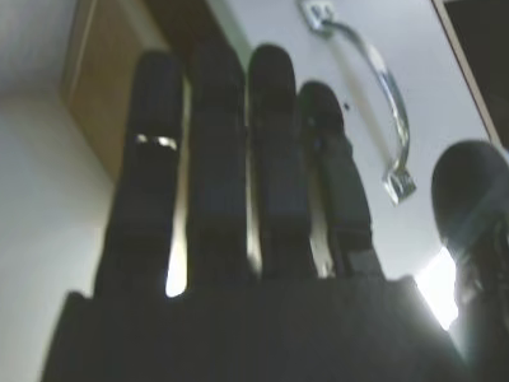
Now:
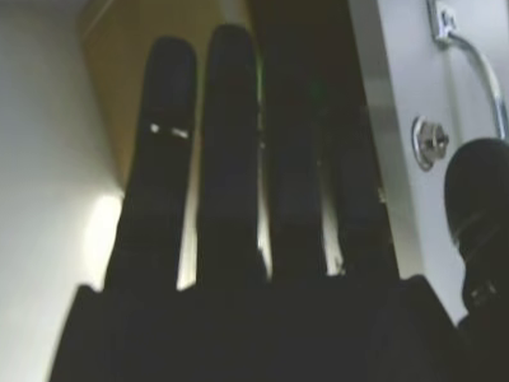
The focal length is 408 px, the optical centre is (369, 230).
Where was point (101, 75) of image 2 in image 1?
[87, 131]
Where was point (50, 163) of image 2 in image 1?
[67, 210]
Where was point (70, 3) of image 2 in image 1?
[48, 80]
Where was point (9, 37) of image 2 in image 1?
[9, 121]
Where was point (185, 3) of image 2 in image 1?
[125, 55]
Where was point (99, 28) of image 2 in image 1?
[75, 94]
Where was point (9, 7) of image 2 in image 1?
[3, 97]
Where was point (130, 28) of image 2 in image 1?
[96, 86]
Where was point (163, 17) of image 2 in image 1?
[114, 70]
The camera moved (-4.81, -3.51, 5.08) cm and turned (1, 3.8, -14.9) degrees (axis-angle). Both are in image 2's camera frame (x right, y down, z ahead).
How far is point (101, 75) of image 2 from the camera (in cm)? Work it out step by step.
In image 1: (87, 131)
Lens distortion: too large to triangulate
Depth by eye: about 28.8 cm
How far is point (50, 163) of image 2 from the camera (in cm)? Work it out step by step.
In image 1: (67, 210)
Lens distortion: too large to triangulate
Depth by eye: about 28.0 cm
